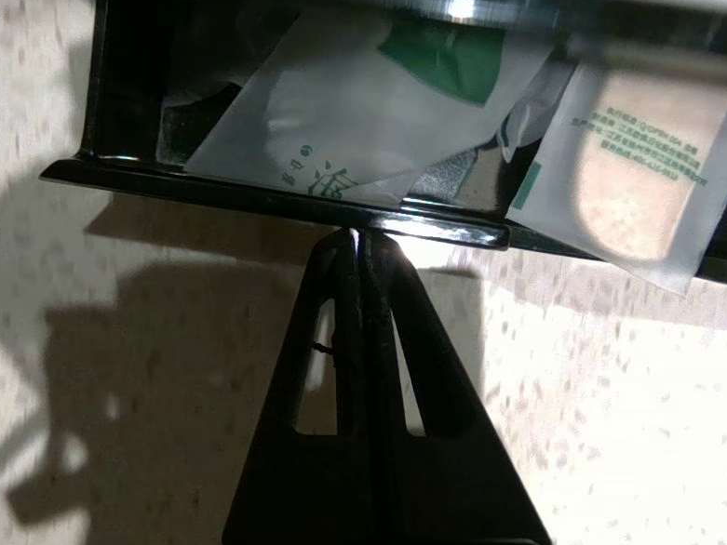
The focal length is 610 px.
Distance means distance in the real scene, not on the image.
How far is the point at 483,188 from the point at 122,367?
110mm

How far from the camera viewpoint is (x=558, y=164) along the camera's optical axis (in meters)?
0.13

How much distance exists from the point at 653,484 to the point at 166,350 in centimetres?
15.2

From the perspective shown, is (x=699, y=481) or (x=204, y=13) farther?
(x=699, y=481)

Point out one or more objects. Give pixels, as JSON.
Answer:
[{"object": "short pouch", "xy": [641, 179]}, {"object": "large packet", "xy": [353, 113]}]

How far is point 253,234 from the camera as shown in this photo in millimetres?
163

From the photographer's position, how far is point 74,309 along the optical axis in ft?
0.54

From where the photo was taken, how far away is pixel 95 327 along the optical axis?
0.542 feet

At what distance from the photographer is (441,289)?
0.570 ft

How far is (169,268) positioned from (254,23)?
68 millimetres

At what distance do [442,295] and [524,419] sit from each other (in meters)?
0.05

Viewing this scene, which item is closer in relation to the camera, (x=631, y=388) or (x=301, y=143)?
(x=301, y=143)

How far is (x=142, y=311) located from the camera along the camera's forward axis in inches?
6.50

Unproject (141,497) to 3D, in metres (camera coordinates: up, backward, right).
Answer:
(-0.068, -0.176, -0.067)

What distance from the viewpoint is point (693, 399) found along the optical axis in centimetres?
18.8

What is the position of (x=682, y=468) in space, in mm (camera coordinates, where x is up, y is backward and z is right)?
(-59, -191, 96)

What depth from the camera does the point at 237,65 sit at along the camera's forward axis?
0.459 feet
